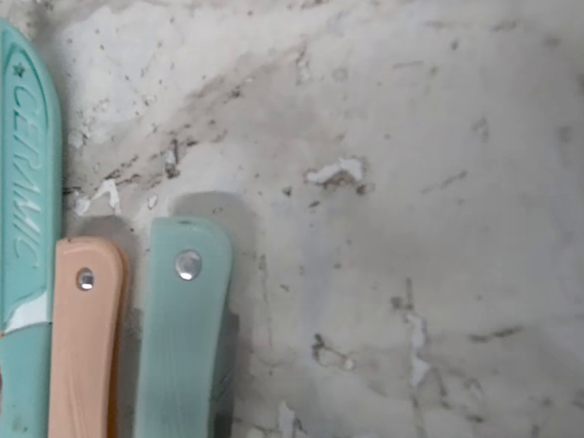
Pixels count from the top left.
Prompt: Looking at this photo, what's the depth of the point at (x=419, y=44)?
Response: approx. 11.9 cm

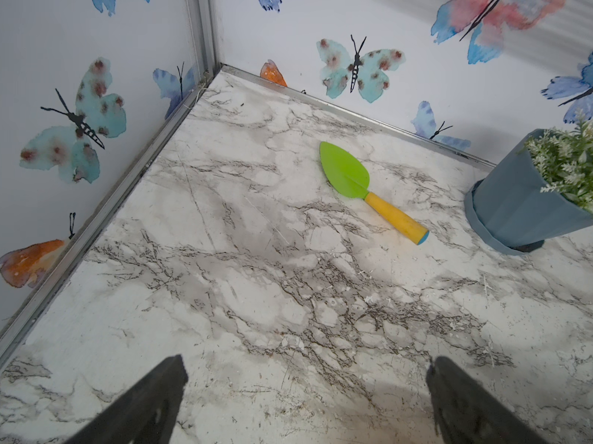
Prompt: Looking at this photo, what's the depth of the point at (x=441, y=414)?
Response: approx. 8.2 cm

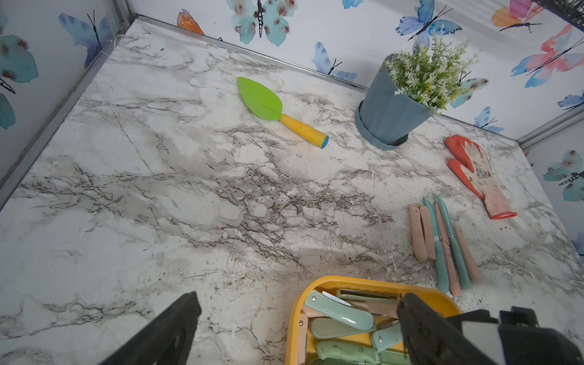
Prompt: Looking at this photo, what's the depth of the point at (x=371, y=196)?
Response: approx. 40.1 cm

